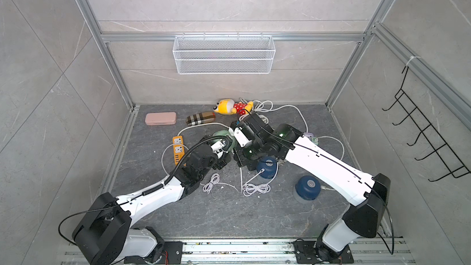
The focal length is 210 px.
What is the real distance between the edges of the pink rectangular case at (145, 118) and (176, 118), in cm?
17.0
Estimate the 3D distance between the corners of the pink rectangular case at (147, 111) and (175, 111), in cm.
15.9
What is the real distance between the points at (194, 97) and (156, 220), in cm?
69.0
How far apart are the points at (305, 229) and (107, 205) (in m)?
0.717
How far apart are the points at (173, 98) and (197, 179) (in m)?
0.725
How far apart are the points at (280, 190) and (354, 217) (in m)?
0.462
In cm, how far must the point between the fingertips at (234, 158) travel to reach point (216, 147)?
8.5
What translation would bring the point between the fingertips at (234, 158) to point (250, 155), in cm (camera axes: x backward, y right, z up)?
12.5, 4.1, 3.1
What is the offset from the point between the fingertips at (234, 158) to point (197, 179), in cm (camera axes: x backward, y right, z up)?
11.7, -12.4, -4.5
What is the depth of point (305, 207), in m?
0.859
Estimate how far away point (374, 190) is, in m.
0.422
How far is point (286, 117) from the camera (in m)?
1.180
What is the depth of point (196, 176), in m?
0.639
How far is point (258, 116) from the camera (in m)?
0.580
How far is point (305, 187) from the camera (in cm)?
80.0
